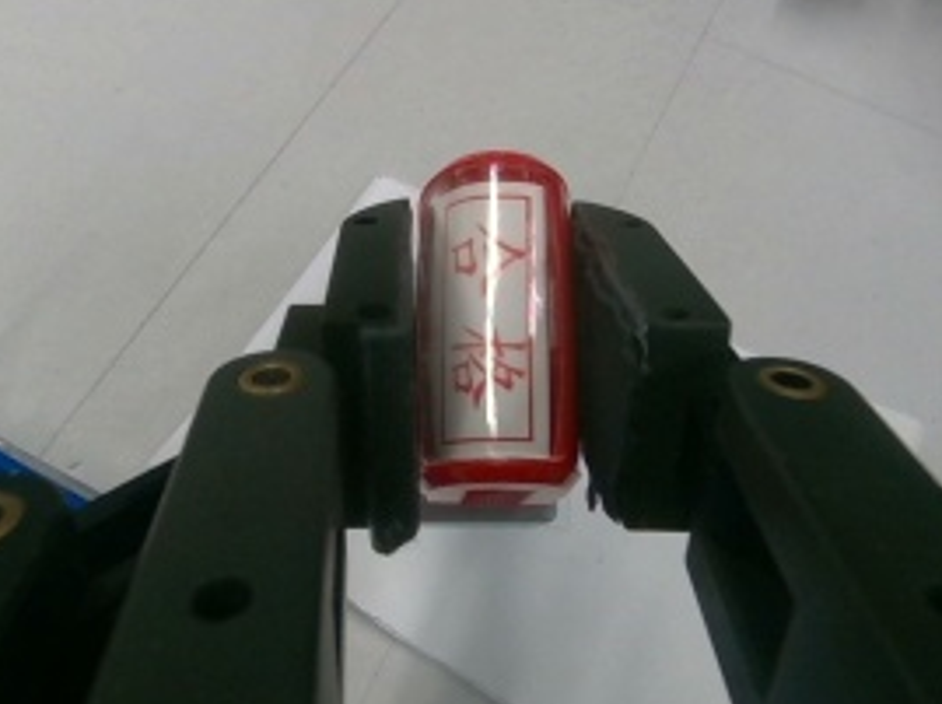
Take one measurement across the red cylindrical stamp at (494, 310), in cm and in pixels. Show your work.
Actual size ≈ 5.0 cm
Opposite edges: (489, 152), (502, 505)
Size in the image = sqrt((502 - 489)^2 + (505 - 152)^2) = 353 px
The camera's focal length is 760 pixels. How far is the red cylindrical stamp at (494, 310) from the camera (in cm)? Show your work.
Distance = focal length * actual size / size in the image = 760 * 5.0 / 353 = 10.8 cm
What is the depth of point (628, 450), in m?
0.087
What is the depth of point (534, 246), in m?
0.105
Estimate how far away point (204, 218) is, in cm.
20.4
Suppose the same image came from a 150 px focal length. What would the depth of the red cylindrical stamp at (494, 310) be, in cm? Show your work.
Distance = focal length * actual size / size in the image = 150 * 5.0 / 353 = 2.1 cm
